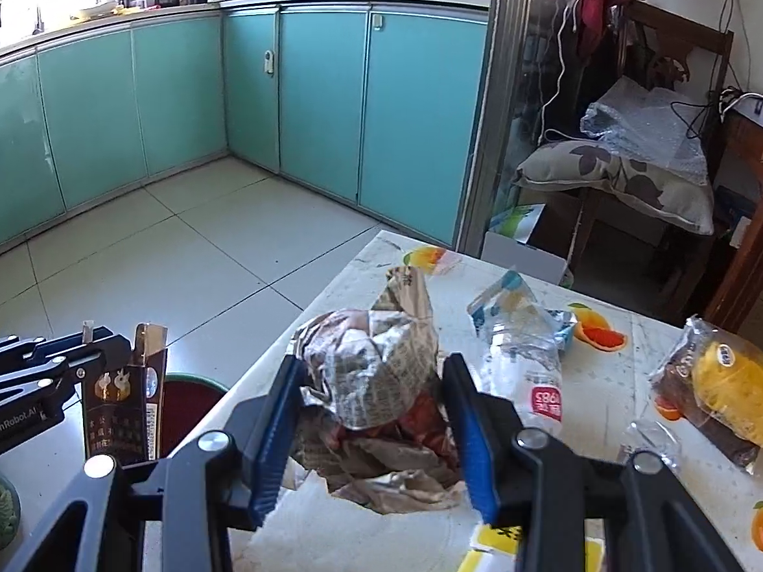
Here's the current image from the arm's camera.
true width of the newspaper wad: 37 mm
